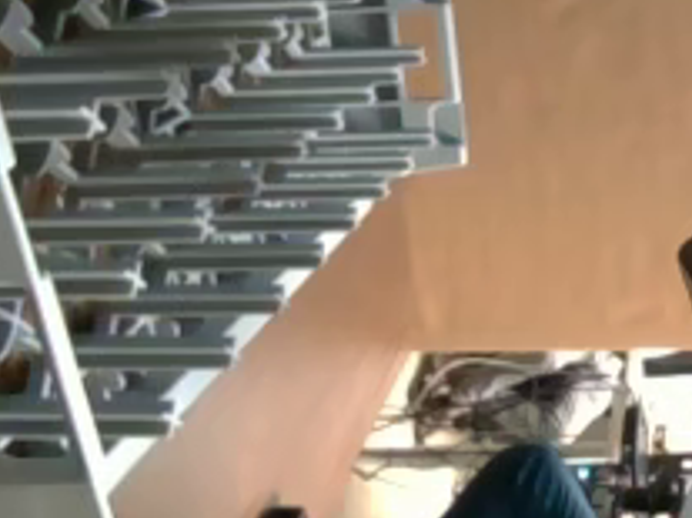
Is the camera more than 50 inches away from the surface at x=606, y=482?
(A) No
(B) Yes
B
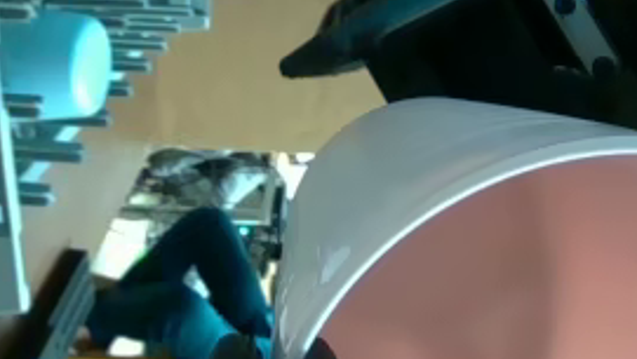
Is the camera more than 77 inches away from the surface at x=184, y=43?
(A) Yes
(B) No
B
